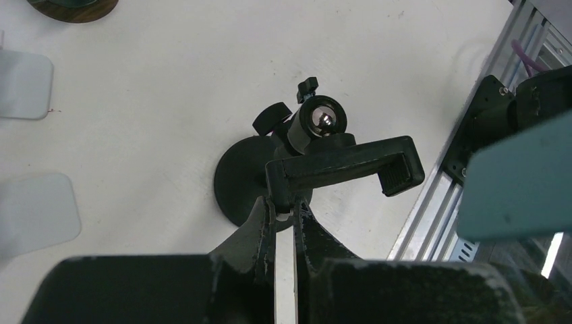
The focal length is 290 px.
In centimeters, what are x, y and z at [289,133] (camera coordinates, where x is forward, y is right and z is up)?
(16.8, 0.0, 1.8)

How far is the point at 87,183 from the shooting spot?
0.960 feet

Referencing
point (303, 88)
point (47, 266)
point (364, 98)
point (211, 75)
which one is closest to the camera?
point (303, 88)

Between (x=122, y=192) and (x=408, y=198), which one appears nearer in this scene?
(x=122, y=192)

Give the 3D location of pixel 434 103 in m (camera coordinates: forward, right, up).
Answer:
(0.446, 0.222, 0.093)

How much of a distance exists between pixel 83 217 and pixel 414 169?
1.009 ft

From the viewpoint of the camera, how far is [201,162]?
0.33 metres

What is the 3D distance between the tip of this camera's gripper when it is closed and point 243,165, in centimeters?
19.0

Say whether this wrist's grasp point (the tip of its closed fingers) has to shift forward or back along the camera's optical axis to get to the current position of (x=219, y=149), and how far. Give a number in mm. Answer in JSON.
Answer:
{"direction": "forward", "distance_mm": 188}

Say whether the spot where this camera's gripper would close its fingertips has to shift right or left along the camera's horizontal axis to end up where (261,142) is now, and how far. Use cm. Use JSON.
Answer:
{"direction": "left", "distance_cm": 3.1}

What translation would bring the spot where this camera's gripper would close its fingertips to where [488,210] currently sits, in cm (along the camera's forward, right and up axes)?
(2.1, 11.8, -0.9)

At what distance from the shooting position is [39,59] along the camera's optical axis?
290 mm

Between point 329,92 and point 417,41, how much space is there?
0.19 meters

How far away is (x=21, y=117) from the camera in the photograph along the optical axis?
0.28m

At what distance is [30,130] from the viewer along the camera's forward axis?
0.930 feet

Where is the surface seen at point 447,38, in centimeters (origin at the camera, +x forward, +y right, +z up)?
(47.3, 25.7, 20.5)

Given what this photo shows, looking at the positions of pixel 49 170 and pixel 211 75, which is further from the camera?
pixel 211 75

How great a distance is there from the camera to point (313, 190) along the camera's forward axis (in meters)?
0.37

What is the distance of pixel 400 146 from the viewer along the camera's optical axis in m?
0.14

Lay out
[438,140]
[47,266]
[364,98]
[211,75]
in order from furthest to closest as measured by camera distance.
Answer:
[438,140]
[364,98]
[211,75]
[47,266]

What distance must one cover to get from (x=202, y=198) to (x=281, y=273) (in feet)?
0.86

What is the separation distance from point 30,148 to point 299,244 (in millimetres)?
325

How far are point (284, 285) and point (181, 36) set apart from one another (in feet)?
1.12

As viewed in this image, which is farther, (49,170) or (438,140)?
(438,140)

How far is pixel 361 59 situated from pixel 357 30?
45 millimetres

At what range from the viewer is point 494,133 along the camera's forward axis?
16.46 inches

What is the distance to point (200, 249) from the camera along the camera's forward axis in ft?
1.04
